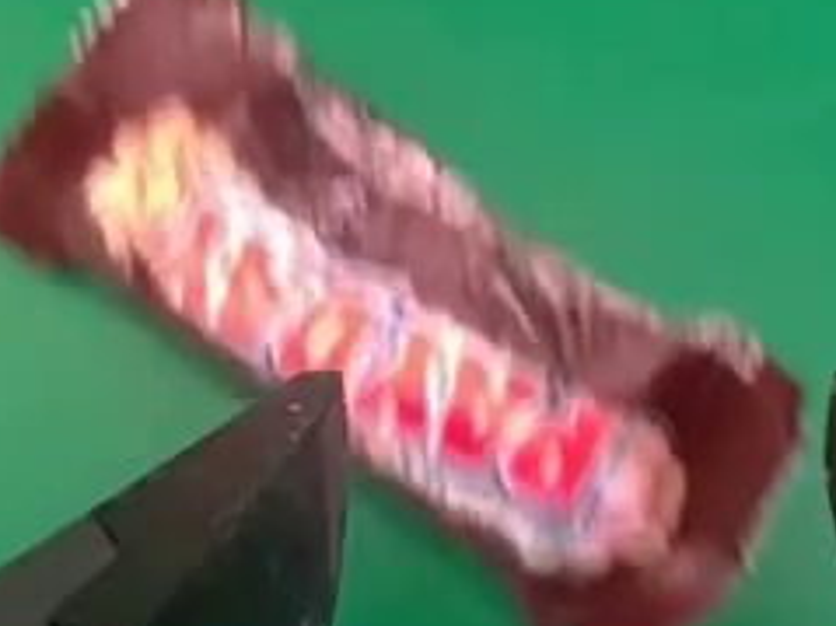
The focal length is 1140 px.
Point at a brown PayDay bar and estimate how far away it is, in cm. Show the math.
Position in the image: (578, 424)
Edge pixels: (78, 61), (743, 568)
Apparent size = √((743 − 78)² + (568 − 61)²) = 836 px
Real size ≈ 9.5 cm
Depth = focal length × real size / apparent size = 1140 × 9.5 / 836 = 13.0 cm
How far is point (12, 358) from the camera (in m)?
0.14
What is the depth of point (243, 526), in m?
0.07
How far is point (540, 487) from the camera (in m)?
0.12
